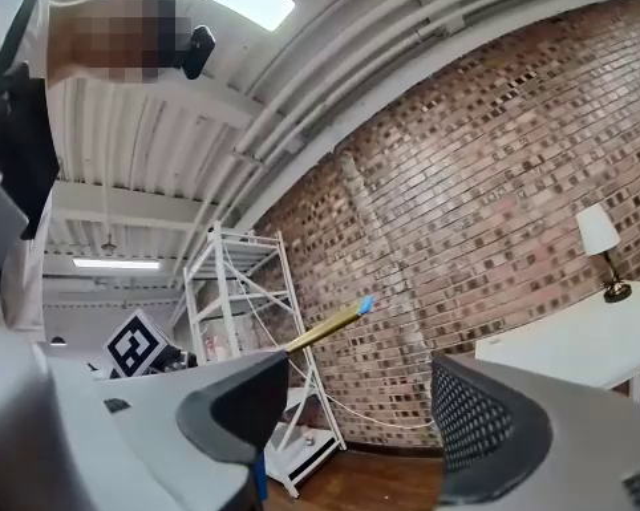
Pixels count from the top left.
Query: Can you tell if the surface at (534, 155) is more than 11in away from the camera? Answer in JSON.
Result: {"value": true}
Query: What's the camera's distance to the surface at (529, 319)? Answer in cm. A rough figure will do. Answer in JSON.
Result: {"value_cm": 60}
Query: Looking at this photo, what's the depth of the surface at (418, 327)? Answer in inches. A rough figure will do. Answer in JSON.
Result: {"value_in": 39}
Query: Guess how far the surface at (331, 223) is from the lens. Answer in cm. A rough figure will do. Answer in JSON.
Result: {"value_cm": 148}
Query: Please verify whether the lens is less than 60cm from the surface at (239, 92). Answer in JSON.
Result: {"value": false}
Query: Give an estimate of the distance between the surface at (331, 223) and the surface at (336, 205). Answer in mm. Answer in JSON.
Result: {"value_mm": 144}
